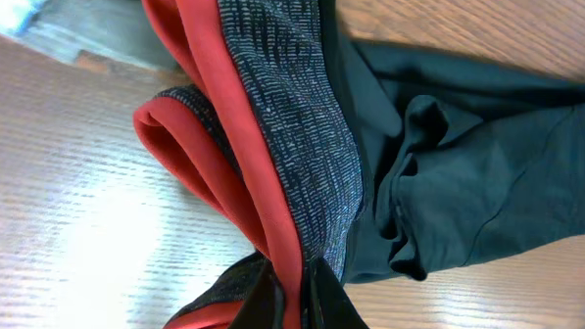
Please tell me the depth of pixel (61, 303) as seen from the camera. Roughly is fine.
about 20 cm
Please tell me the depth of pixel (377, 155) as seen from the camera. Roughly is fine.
about 24 cm
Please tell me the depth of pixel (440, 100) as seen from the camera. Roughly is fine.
about 24 cm
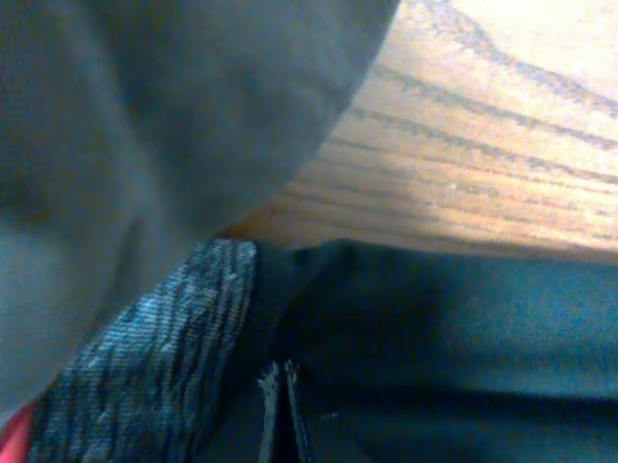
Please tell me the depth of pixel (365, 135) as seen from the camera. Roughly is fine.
about 13 cm
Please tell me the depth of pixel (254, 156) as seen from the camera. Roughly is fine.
about 11 cm
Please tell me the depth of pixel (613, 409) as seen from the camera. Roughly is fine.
about 11 cm
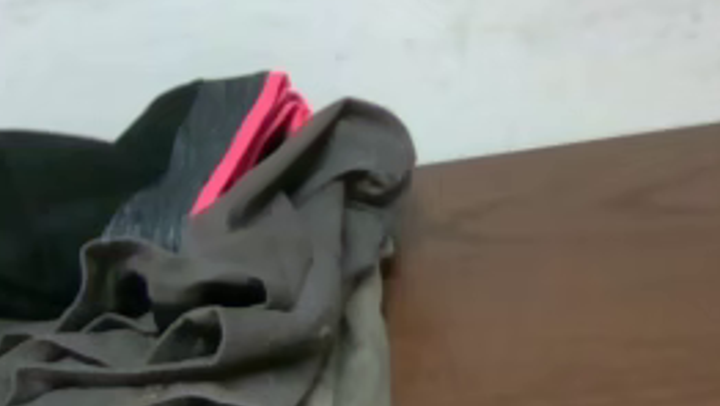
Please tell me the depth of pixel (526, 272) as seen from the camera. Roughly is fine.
about 48 cm
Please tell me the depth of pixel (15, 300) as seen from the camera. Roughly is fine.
about 41 cm
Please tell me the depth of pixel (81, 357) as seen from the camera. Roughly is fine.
about 35 cm
